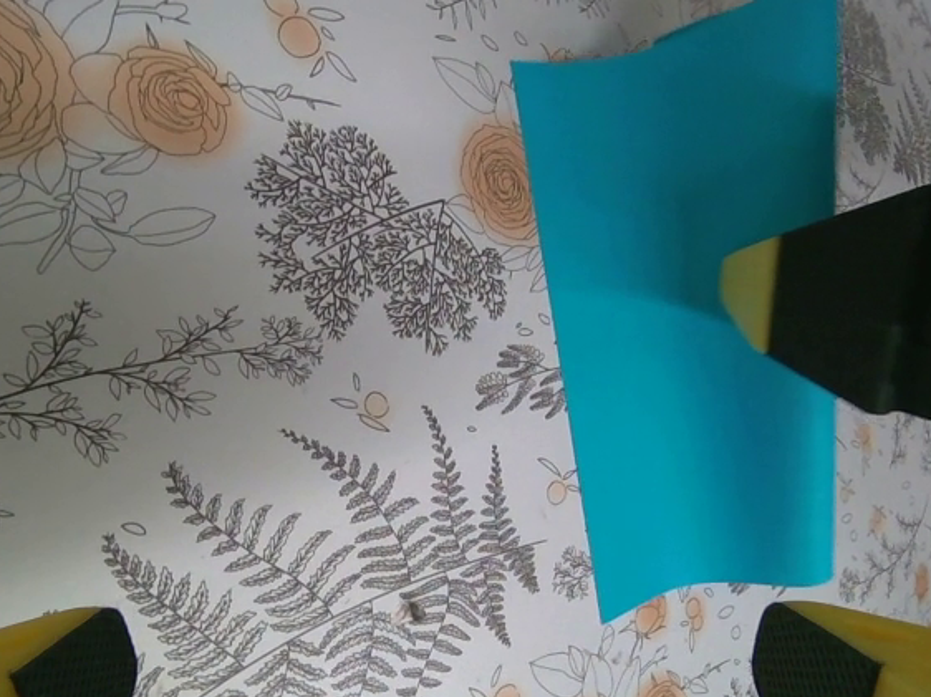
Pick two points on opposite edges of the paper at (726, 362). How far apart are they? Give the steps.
Actual size ≈ 20.2 cm
Edges: (673, 36), (762, 581)
Size in pixels = sqrt((762 - 673)^2 + (581 - 36)^2) = 552 px
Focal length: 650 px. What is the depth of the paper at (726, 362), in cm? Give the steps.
Distance from the camera = focal length * actual size / size in pixels = 650 * 20.2 / 552 = 23.8 cm
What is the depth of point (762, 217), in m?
0.211
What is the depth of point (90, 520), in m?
0.137
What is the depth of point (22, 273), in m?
0.134
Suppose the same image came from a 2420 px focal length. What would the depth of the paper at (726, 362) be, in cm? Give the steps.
Distance from the camera = focal length * actual size / size in pixels = 2420 * 20.2 / 552 = 88.6 cm
